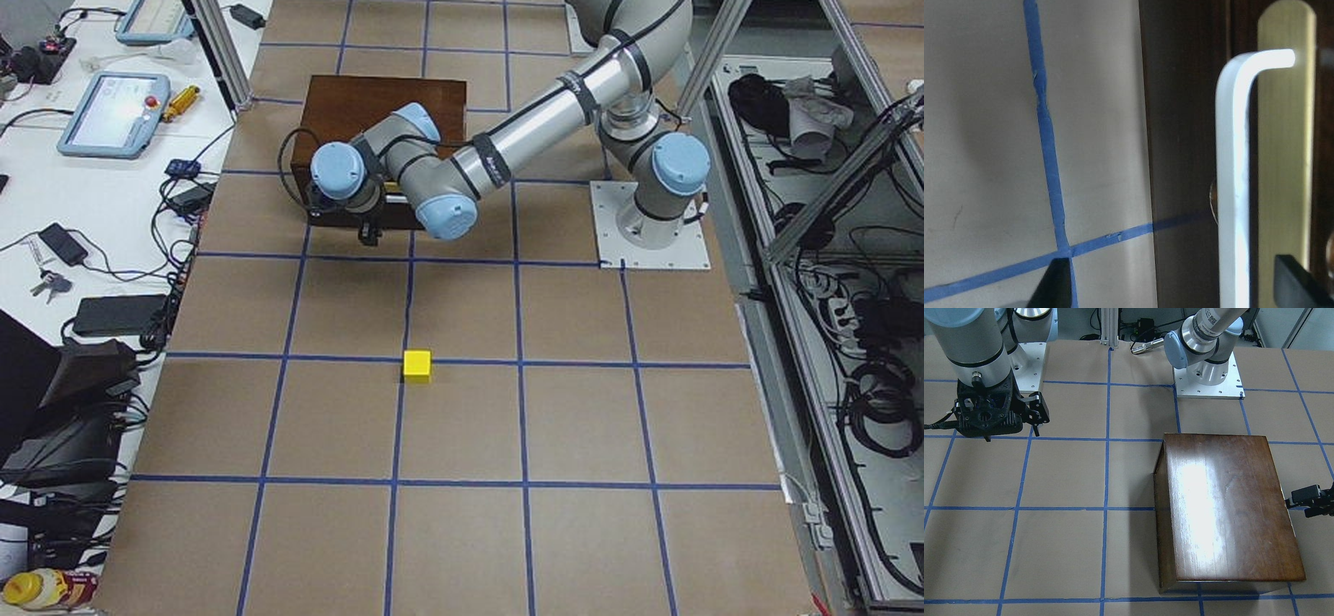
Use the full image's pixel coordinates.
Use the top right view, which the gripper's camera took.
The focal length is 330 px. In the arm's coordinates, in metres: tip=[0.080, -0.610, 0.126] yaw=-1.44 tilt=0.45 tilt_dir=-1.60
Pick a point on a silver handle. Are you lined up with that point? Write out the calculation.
Silver handle: at (1233, 186)
Where the gripper would land: (1091, 189)
Offset right in the picture ≈ 0.018 m
Offset up in the picture ≈ 0.042 m
Picture right, in the arm's axes = (cos(yaw), sin(yaw)) = (cos(-1.44), sin(-1.44)) = (0.130, -0.991)
Picture up, in the arm's axes = (-sin(yaw), cos(yaw)) = (0.991, 0.130)
Move = offset right * picture right + offset up * picture up = 0.018 * (0.130, -0.991) + 0.042 * (0.991, 0.130) = (0.044, -0.012) m
Target = tip + move = (0.080, -0.610) + (0.044, -0.012) = (0.124, -0.622) m
Distance to move = sqrt(0.044^2 + (-0.012)^2) = 0.046 m
Lined up (within 0.02 m)? 0.046 >= 0.02, so no
